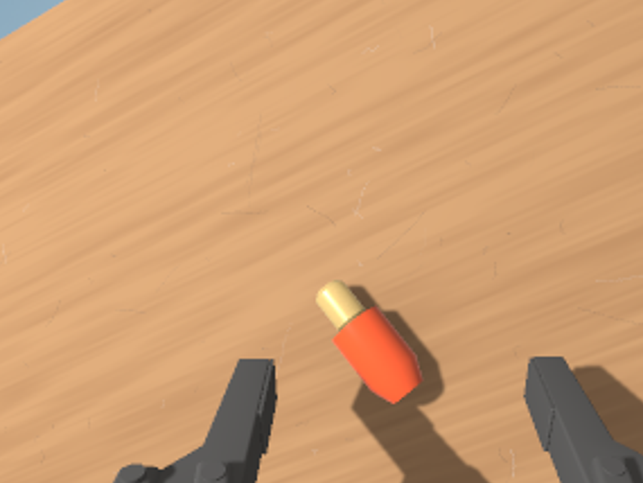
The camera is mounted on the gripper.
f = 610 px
Question: In this picture, how far from the camera is the surface at x=583, y=156? A rough figure will do.
Answer: 171 millimetres.

Question: Tell me the distance from the viewpoint to the plug at x=371, y=344. A rough figure will do.
Answer: 172 millimetres.

Question: Quick one: the surface at x=73, y=432 nearer the lens than the surface at x=404, y=387? Return a boolean.
Answer: False

Question: The surface at x=3, y=80 is how far from the camera? A rough figure will do.
Answer: 245 millimetres.

Question: Camera-to-surface at x=353, y=337 range? A rough figure will do.
Answer: 174 millimetres.

Question: How much distance lies between the surface at x=289, y=468 and the plug at x=371, y=344, point to point? A rough figure will do.
Answer: 55 millimetres.

Question: Tell me how far into the scene the surface at x=504, y=332 sits, measured from the camera. A rough figure will do.
Answer: 175 millimetres.

